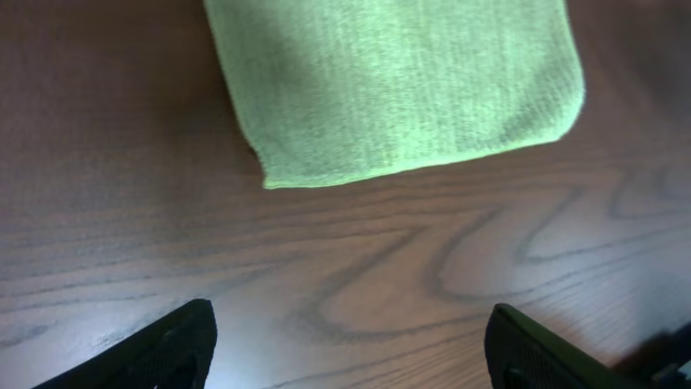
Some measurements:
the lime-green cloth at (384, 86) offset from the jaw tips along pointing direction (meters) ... 0.17
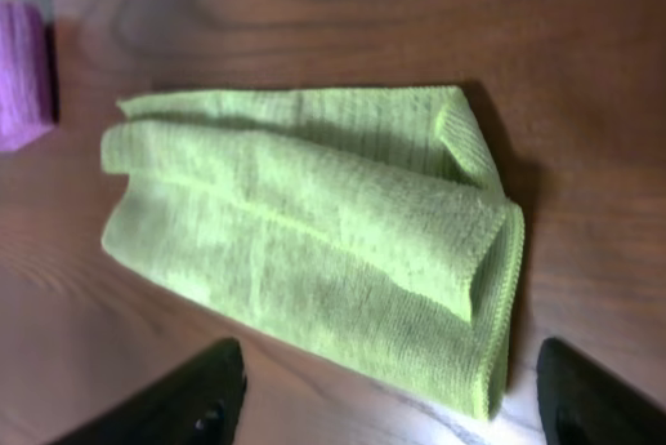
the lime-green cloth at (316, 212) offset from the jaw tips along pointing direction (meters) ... 0.11
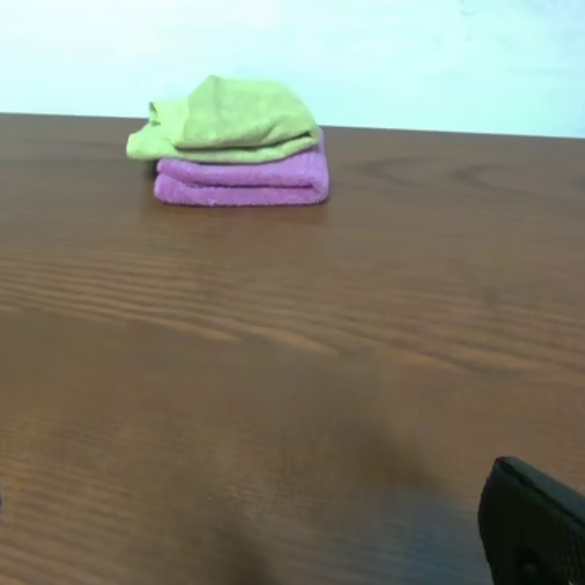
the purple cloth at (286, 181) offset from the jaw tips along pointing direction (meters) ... 0.38
